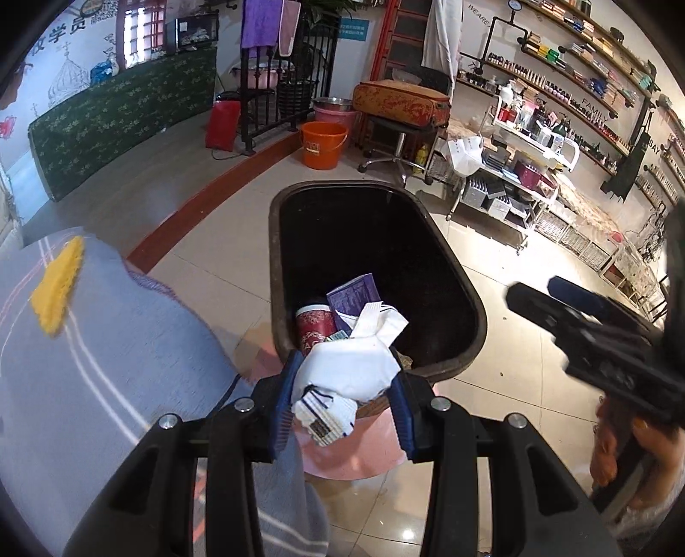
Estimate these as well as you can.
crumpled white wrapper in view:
YES
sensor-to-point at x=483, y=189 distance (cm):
117.6
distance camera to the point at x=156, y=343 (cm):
13.7
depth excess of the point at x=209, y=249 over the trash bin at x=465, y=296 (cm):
76.4
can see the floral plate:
NO
